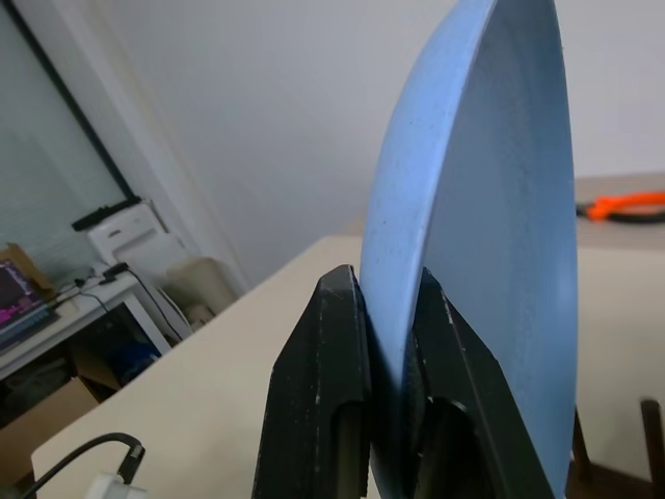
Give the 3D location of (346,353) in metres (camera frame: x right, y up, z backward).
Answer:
(0.003, -0.016, -0.061)

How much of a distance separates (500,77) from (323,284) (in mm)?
120

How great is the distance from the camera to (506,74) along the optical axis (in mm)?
152

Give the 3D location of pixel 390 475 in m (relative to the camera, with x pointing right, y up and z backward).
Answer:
(0.010, -0.036, -0.066)

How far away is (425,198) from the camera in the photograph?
0.06 metres

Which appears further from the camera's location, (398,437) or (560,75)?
(560,75)

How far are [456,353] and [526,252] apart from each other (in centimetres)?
14.8

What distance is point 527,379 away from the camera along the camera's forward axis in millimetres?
182

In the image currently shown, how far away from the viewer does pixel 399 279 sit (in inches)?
2.57

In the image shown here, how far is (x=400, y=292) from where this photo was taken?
65 millimetres

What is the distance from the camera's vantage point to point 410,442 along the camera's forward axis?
6.1 centimetres

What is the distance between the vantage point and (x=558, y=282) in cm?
19.7

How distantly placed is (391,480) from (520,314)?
0.484 ft

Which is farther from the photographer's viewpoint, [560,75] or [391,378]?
[560,75]

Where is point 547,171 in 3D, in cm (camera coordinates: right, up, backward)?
(10.1, 3.6, -18.7)

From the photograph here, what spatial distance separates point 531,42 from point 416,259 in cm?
13.3

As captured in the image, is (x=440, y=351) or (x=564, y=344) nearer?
(x=440, y=351)

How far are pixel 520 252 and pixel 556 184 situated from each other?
0.04m

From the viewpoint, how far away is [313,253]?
2.593ft

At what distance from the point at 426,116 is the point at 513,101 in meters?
0.11

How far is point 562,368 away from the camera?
18.8 centimetres
